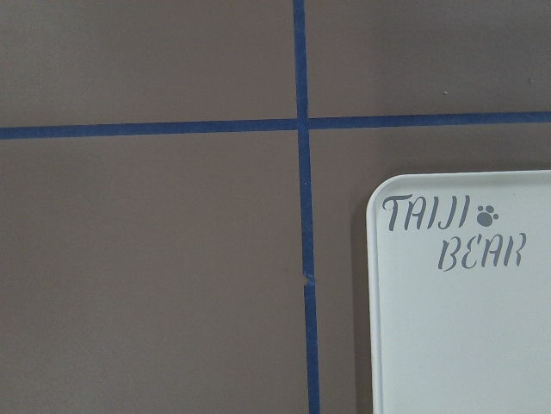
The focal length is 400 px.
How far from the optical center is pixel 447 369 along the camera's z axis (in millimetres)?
352

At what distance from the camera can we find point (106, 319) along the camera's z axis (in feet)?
1.124

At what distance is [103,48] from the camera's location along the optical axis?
34.0 centimetres

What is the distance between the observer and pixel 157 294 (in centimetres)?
34.4

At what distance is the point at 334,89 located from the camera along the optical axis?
0.349 meters

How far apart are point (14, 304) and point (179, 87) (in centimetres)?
23.2

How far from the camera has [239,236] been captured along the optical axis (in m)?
0.347

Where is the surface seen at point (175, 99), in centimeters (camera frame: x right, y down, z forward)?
(-8.6, -9.4, 34.3)

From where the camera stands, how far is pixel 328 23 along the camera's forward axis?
348 mm

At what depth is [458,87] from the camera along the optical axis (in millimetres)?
354

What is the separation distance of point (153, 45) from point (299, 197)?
7.07 inches

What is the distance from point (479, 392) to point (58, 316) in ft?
1.224

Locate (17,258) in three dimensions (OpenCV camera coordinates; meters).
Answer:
(-0.219, 0.042, 0.339)

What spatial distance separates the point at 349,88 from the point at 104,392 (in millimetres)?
337

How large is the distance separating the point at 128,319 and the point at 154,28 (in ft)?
0.820

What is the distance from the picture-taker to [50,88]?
33.9cm

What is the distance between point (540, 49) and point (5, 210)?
1.602 feet

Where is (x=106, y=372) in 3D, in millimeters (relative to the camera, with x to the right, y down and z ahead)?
(-145, 140, 343)
